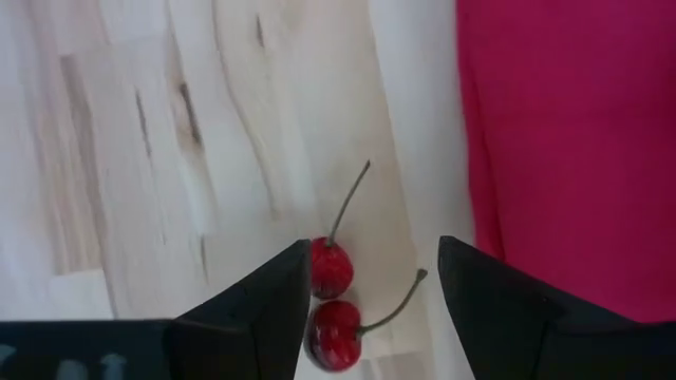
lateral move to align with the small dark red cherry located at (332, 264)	1.3 centimeters left
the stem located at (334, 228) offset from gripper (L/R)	1.3 centimeters left
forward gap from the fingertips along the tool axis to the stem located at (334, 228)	2.6 centimeters
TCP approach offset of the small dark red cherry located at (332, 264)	0.9 centimeters
